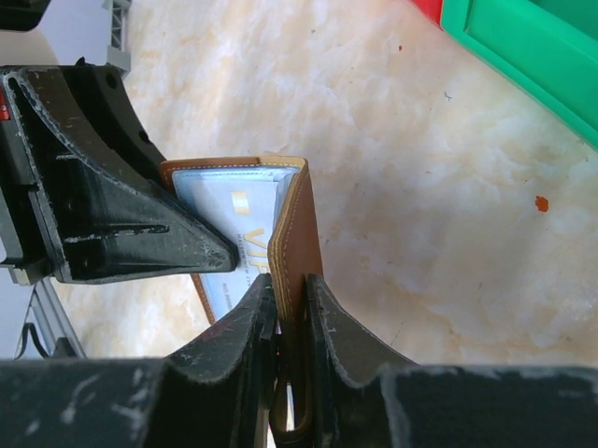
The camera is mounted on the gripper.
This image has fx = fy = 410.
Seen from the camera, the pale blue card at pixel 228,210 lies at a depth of 18.3 centimeters.
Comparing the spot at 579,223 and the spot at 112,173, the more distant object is the spot at 112,173.
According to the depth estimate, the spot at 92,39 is 63.0 centimeters from the camera.
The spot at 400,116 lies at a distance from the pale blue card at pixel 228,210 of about 11.2 centimeters.
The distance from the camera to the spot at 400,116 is 22.5 centimeters.
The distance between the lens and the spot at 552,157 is 16.7 centimeters.
